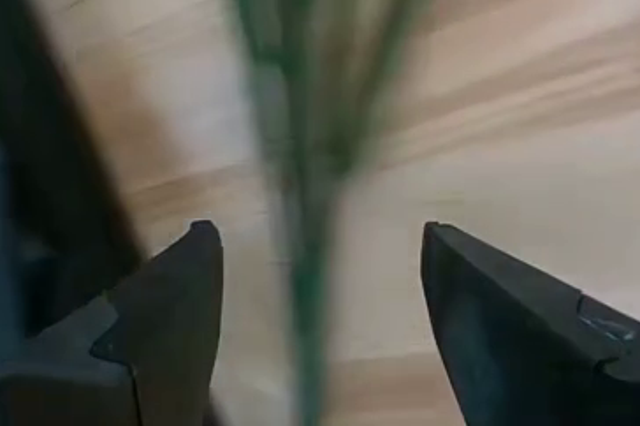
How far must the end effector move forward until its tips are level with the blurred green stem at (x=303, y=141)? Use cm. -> 1.4 cm
